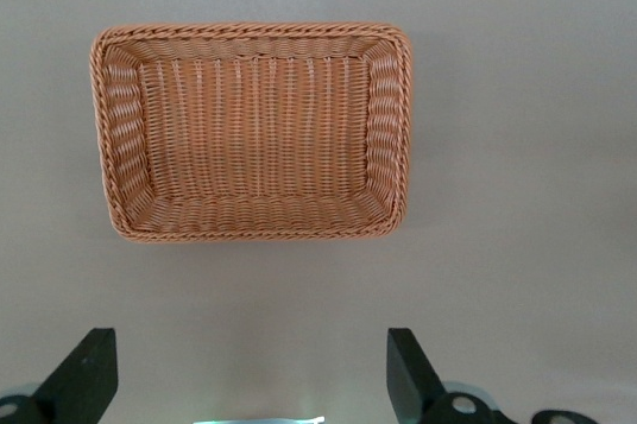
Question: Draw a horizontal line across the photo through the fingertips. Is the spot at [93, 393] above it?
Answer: No.

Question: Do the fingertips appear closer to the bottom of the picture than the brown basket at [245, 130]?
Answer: Yes.

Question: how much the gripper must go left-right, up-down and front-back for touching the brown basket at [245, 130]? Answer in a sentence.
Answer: The brown basket at [245, 130] is 3.5 cm to the left, 6.9 cm up and 40.9 cm forward.

